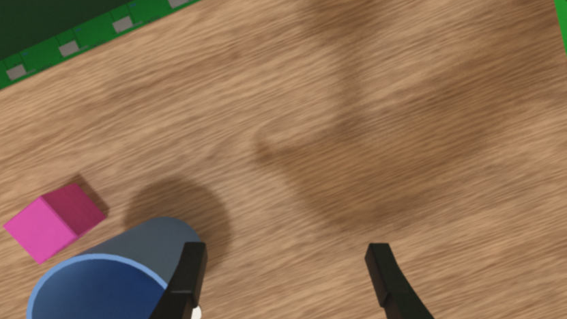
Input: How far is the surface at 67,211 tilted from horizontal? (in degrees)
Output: 90
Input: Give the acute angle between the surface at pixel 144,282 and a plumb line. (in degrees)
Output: 9
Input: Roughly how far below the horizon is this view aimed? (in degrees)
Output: 80
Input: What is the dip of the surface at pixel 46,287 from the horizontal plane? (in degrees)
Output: 81
